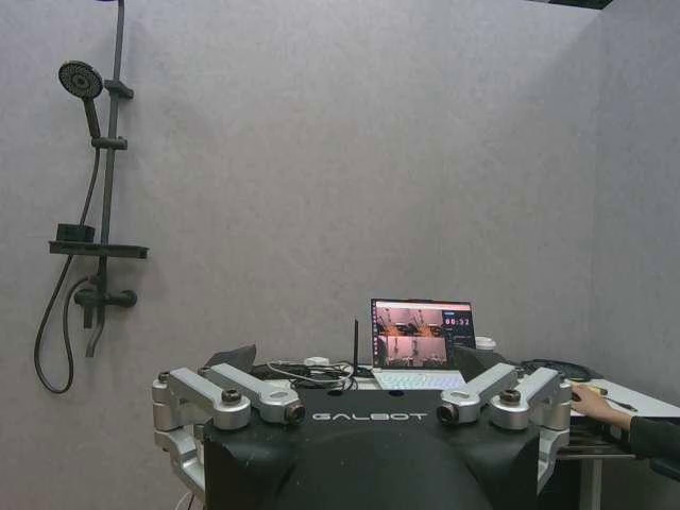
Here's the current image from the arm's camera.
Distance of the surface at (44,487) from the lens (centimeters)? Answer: 141.5 cm
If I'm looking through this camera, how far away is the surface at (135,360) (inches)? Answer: 57.2 in
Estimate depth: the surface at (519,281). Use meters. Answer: 1.612 m
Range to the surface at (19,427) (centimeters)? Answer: 141.0 cm
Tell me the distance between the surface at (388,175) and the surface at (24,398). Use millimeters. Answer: 1498 mm
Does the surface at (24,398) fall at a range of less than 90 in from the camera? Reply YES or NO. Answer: YES
